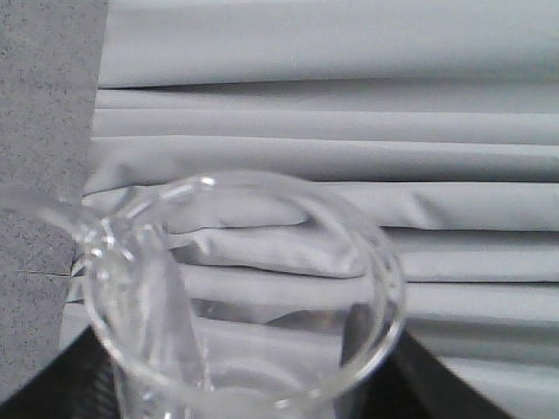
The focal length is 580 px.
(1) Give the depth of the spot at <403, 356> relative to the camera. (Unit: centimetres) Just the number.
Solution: 9.4
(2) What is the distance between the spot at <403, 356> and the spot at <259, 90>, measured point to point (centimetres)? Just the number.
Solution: 55.1
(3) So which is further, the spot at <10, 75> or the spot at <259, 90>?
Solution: spot at <259, 90>
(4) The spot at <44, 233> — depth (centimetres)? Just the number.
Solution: 53.7
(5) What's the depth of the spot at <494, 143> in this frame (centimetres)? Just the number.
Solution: 55.9
